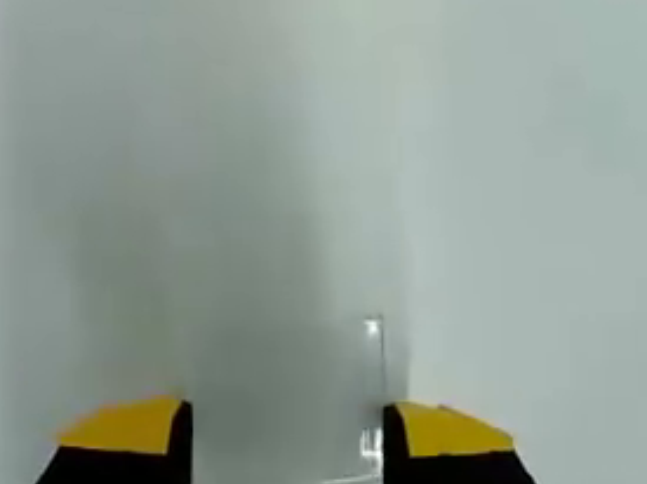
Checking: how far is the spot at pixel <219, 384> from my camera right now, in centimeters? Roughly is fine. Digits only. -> 12
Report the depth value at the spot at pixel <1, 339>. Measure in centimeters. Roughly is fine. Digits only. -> 12
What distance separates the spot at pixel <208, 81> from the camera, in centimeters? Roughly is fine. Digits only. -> 12
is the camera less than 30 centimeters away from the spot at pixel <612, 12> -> yes
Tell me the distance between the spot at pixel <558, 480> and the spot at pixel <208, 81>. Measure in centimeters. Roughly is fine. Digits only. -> 16
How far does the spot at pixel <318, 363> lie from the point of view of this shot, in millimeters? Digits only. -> 127
